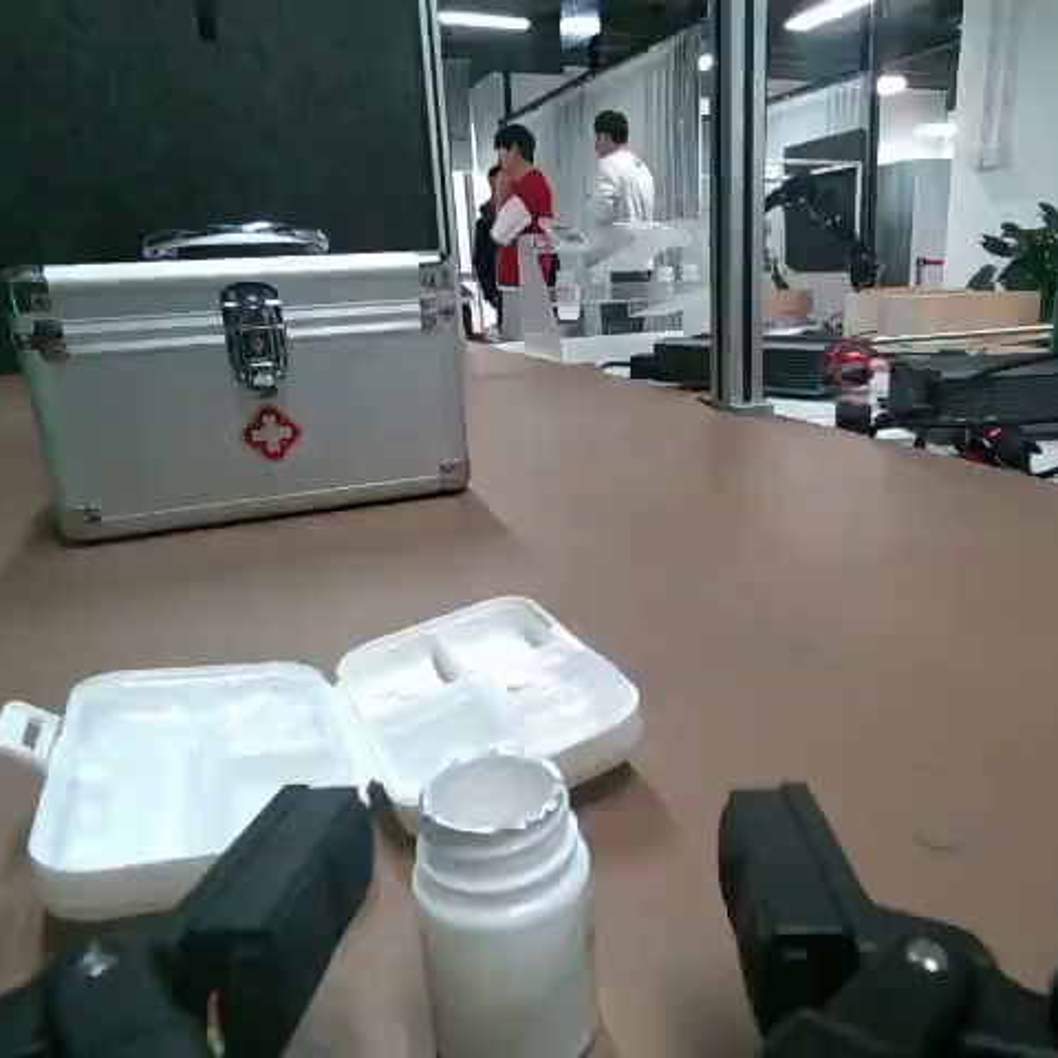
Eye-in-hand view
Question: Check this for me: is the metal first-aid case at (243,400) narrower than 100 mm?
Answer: No.

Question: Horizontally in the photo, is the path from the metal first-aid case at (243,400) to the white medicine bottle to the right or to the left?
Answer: Right.

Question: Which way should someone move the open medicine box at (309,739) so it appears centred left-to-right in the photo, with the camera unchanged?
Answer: Right.

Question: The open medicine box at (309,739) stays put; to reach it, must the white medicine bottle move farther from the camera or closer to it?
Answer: Farther.

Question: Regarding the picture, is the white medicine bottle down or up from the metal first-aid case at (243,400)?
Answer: Down.

